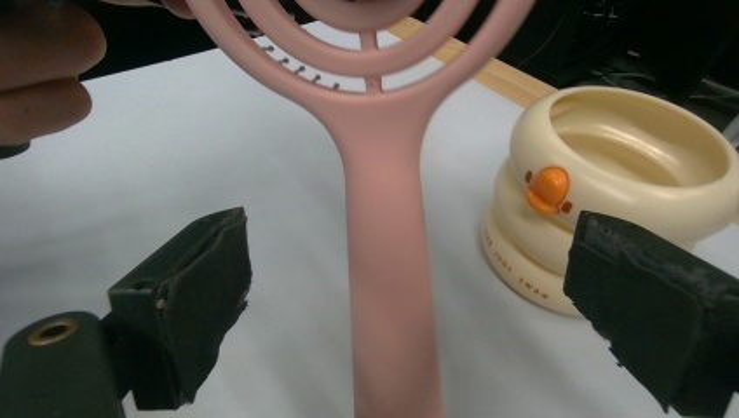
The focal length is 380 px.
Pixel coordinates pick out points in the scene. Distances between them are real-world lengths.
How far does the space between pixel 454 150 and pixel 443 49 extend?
214 mm

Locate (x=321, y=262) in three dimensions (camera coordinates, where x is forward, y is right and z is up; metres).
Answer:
(0.242, -0.030, -0.034)

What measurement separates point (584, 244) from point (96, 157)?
35.1 centimetres

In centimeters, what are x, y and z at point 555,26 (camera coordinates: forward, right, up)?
(130.1, 64.4, 62.8)

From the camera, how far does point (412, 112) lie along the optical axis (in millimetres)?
96

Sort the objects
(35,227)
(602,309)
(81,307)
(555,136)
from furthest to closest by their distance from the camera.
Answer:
(35,227) → (81,307) → (555,136) → (602,309)

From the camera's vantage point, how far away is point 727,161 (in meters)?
0.167

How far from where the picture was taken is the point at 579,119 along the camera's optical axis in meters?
0.217

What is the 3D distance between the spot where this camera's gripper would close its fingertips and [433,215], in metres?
0.164

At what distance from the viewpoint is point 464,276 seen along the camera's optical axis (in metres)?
0.238

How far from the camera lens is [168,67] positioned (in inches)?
16.08

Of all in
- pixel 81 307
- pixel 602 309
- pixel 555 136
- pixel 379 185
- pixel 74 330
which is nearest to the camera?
pixel 74 330

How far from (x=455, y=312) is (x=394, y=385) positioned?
0.122 metres

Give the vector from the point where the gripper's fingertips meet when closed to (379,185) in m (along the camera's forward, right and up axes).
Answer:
(-0.010, -0.006, 0.013)

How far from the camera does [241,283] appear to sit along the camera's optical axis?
0.281ft

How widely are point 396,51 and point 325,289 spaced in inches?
6.60

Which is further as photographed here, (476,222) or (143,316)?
(476,222)

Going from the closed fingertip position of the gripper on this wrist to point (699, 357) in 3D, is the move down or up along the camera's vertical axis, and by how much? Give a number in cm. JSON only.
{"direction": "down", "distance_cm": 1.8}

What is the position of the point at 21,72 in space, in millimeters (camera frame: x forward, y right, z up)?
(100, -92, 36)

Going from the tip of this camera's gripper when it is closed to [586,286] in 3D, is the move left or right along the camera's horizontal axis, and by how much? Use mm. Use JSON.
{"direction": "right", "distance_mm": 40}

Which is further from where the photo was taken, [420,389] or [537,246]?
[537,246]

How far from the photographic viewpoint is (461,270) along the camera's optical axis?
0.787ft

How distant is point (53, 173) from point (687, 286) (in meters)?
0.377

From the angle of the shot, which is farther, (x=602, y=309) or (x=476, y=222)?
(x=476, y=222)

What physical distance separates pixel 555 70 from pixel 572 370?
5.051 ft

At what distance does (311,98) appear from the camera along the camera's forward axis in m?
0.094

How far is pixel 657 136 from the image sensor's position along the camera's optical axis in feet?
0.669
